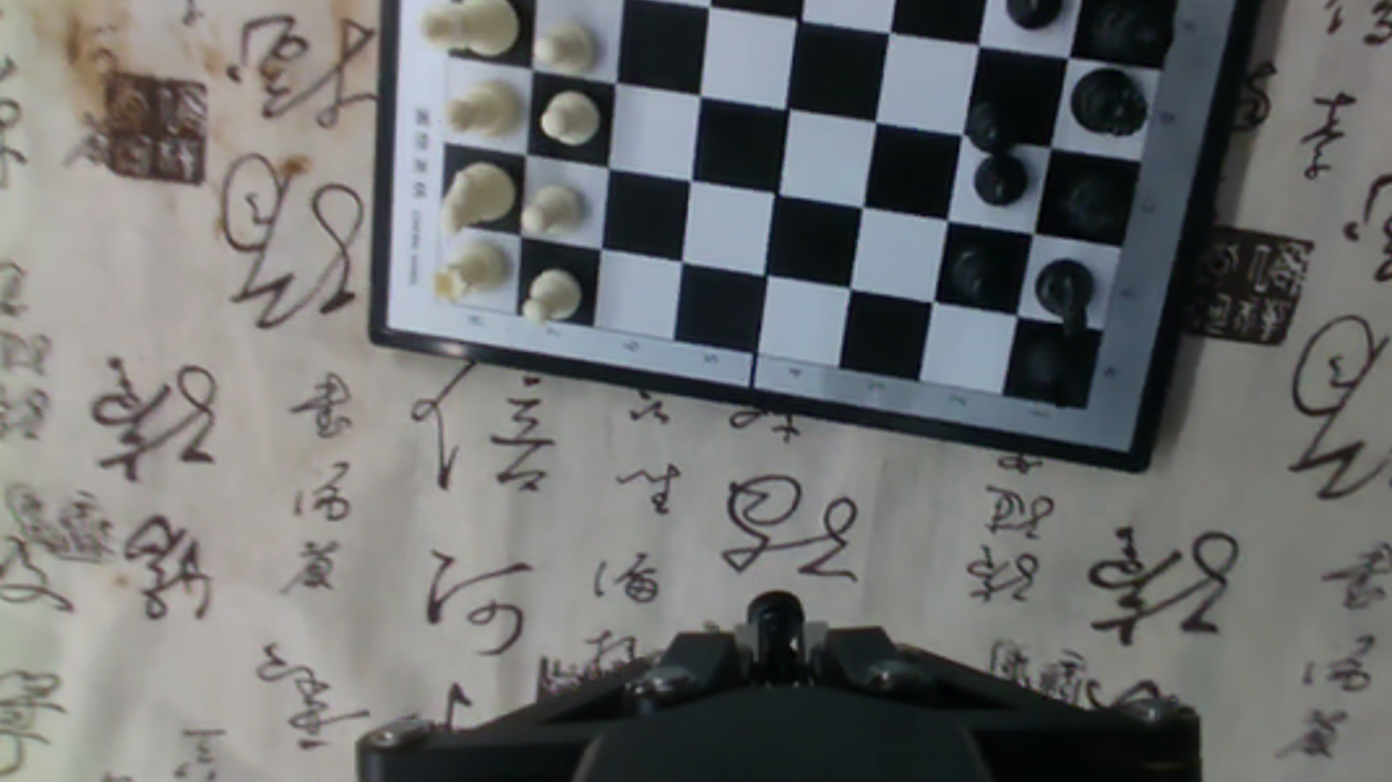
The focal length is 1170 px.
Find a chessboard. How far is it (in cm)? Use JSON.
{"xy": [806, 102], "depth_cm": 30.1}
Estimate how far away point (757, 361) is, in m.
0.322
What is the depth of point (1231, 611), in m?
0.341
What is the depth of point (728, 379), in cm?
32.5
